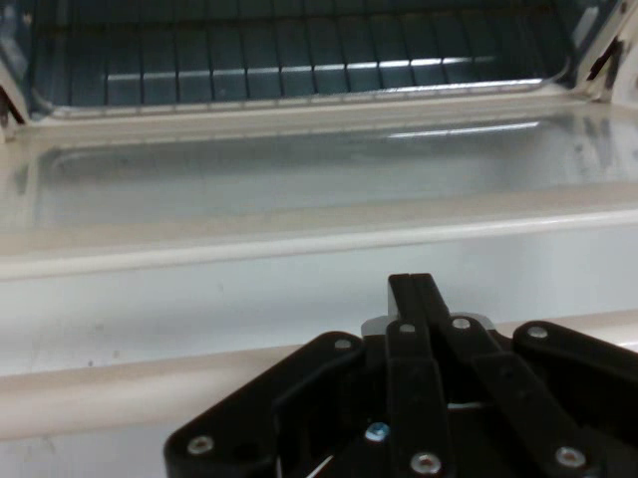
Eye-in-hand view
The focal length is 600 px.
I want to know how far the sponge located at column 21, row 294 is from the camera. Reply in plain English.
I can't find the sponge in this picture.
